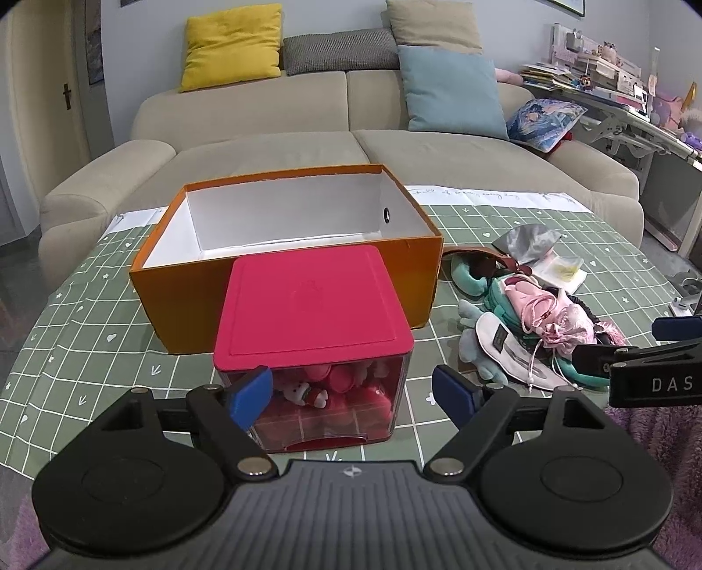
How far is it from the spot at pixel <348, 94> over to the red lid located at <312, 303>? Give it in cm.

121.2

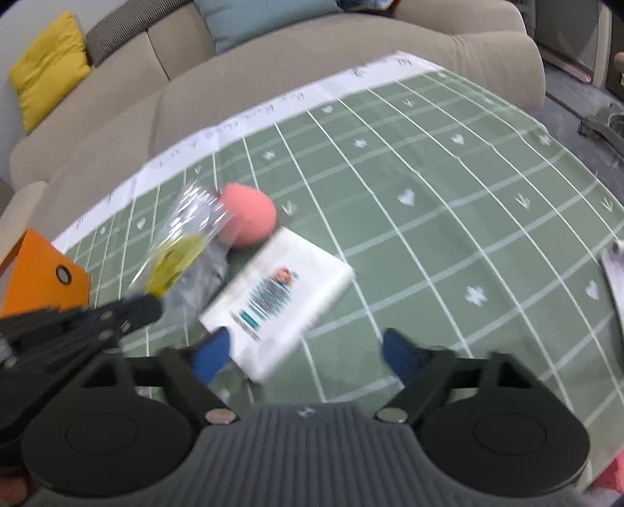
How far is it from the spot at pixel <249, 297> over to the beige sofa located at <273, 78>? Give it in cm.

44.6

